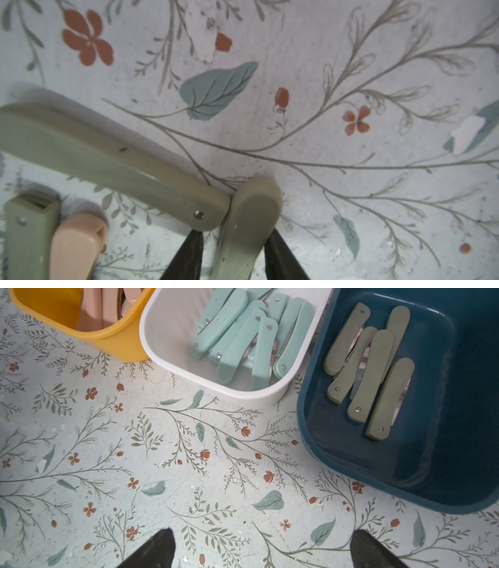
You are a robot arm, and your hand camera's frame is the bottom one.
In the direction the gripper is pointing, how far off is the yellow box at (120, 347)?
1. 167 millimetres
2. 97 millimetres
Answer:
1
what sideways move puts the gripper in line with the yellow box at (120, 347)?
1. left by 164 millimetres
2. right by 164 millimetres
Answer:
1
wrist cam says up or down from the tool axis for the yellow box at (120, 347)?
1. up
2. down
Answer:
1
